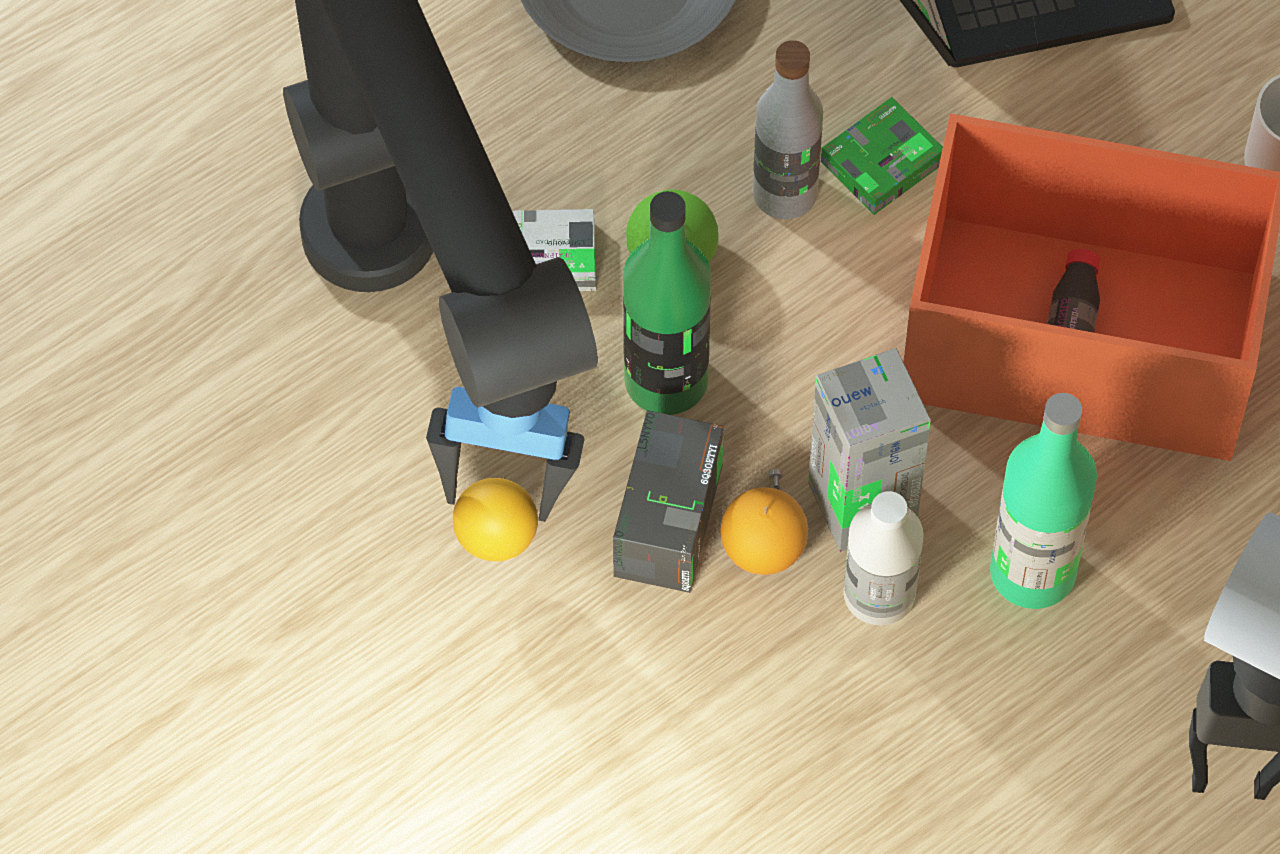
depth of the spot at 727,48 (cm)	390
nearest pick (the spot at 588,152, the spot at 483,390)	spot at 483,390
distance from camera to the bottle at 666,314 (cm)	356
